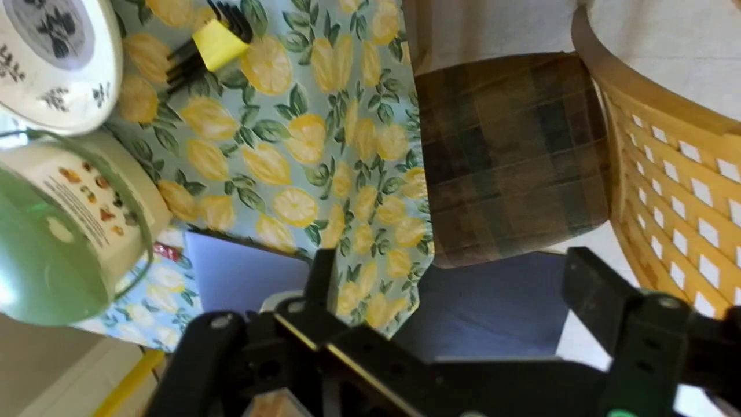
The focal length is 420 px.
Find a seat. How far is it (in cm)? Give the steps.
Location: (516, 156)
Edges: (425, 168), (608, 147)
Span in the image = √((608 - 425)² + (168 - 147)²) = 184 px
Real span ≈ 34.9 cm
Distance = focal length × real span / span in the image = 420 × 34.9 / 184 = 79.7 cm
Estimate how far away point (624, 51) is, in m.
1.09
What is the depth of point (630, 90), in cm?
54.0
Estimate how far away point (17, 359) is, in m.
2.30
